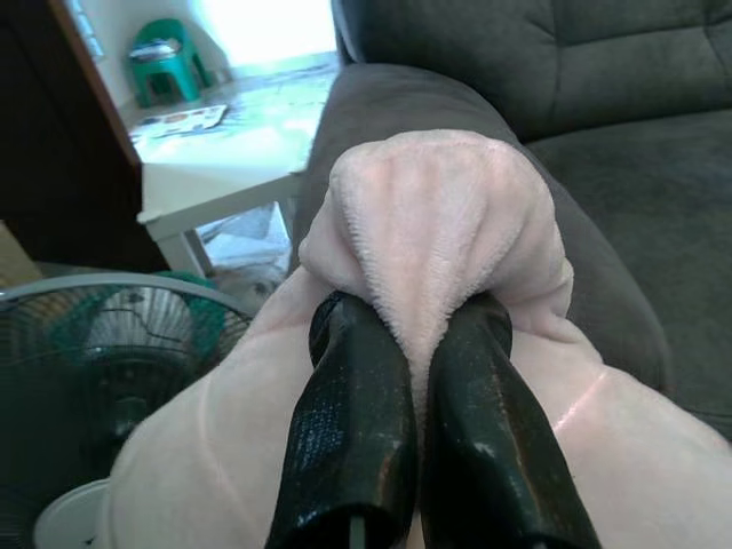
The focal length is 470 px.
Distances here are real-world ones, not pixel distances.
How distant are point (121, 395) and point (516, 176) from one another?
0.396m

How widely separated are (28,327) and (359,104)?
39.8 cm

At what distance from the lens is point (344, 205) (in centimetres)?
8.2

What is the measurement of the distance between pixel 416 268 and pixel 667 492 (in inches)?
3.18

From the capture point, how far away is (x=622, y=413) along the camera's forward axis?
0.379 feet

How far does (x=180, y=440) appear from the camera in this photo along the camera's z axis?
0.370 ft

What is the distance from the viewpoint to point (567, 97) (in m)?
0.694

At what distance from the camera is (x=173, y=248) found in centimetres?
90.0

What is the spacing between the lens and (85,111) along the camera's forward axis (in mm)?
990

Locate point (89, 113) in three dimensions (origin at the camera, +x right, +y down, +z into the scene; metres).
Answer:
(-0.600, -0.332, 0.989)

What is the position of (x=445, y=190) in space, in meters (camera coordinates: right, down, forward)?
(0.014, -0.014, 0.085)

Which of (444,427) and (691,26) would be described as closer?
(444,427)

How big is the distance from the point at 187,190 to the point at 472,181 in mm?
918

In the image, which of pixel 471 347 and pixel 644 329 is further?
pixel 644 329

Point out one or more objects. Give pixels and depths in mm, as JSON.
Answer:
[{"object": "pink fabric", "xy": [442, 228], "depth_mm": 80}]

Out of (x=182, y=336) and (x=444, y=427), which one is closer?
(x=444, y=427)

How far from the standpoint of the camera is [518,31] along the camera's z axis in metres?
0.657

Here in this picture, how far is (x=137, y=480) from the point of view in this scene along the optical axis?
0.111 metres
